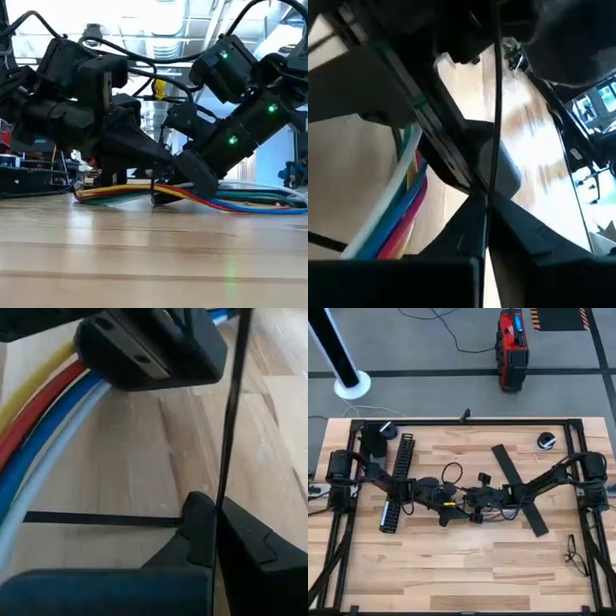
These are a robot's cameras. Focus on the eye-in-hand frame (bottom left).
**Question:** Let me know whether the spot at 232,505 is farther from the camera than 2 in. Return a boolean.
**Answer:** True

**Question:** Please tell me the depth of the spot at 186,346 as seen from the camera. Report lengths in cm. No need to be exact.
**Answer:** Around 9 cm.

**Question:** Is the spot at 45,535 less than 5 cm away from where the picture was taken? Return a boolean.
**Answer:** False

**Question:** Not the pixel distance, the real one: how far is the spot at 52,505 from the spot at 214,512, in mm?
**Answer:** Straight line: 59 mm.

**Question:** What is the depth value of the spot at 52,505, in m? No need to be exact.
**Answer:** 0.11 m from the camera.

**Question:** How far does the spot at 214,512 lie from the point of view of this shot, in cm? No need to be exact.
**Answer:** About 9 cm.

